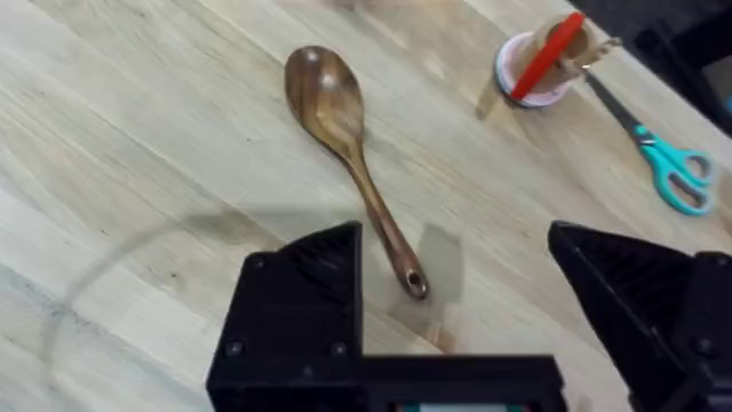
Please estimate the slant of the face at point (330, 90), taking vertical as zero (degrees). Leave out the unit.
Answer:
77
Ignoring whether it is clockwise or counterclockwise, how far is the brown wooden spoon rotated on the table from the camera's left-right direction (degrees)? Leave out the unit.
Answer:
70
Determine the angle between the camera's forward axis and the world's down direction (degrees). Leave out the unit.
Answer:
15
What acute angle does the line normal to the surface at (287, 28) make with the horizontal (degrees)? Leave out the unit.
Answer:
90
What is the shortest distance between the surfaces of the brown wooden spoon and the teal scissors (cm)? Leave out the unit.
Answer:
26.9
